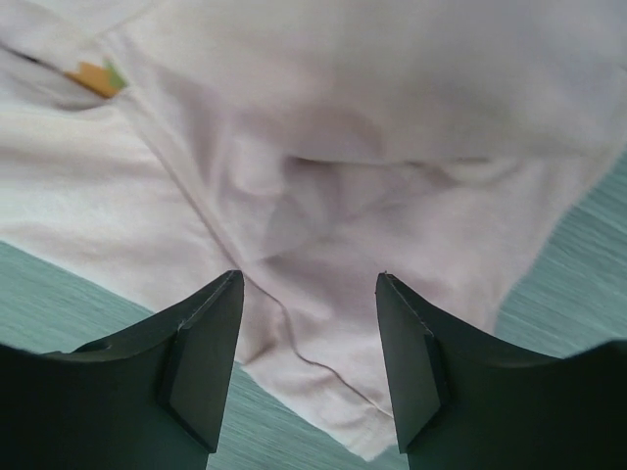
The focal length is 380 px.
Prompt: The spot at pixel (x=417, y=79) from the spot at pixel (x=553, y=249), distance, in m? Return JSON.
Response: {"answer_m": 0.111}

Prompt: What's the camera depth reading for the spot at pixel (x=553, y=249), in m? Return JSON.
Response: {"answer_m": 0.188}

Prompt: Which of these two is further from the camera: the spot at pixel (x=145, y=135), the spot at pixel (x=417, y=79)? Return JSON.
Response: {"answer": "spot at pixel (x=145, y=135)"}

